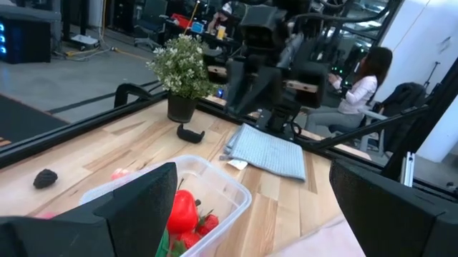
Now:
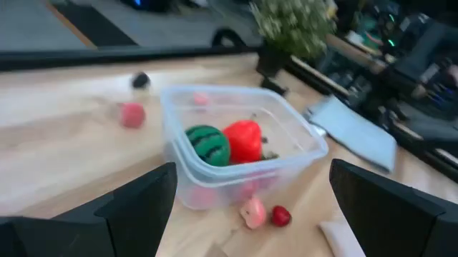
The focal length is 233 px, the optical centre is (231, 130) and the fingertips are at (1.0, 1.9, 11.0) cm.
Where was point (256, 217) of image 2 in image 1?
out of view
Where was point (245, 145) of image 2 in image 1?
[181, 218]
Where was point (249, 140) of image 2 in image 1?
[184, 211]
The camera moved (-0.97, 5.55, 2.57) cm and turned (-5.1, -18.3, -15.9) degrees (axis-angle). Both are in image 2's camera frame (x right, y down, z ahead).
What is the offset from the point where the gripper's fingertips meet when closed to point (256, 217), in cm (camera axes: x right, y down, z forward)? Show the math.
In image 1: out of view, so can't triangulate
Estimated depth ≈ 24.3 cm
Right of the camera = (x - centre x) · depth / focal length = (256 - 231) · 24.3 / 233 = 2.6 cm
Down from the camera = (y - centre y) · depth / focal length = (217 - 130) · 24.3 / 233 = 9.1 cm
Offset = (right, down, depth) - fingertips = (2.6, 9.1, 24.3) - (1.0, 1.9, 11.0) = (1.6, 7.2, 13.3) cm
Is that point where the fingertips would close? no
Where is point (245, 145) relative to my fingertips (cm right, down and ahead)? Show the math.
In image 1: (181, 218)
Lens distortion: small
With the camera's turn undone = (181, 218) rotated by (5.1, 18.3, 15.9) degrees = (238, 187)
Parallax in y = 187 - 145 = 42 px
Pixels from centre = 187 - 130 = 57 px
Depth = (focal length · move down - pixels from centre · move ahead) / parallax = (233 · 5.55 - 57 · 2.57) / 42 = (1293.15 - 146.49) / 42 = 1146.66 / 42 = 27.3 cm
Right of the camera = (x - centre x) · depth / focal length = (245 - 231) · 27.3 / 233 = 1.6 cm
Down from the camera = (y - centre y) · depth / focal length = (145 - 130) · 27.3 / 233 = 1.8 cm
Offset = (right, down, depth) - fingertips = (1.6, 1.8, 27.3) - (1.0, 1.9, 11.0) = (0.6, -0.1, 16.3) cm
Is that point where the fingertips would close? no
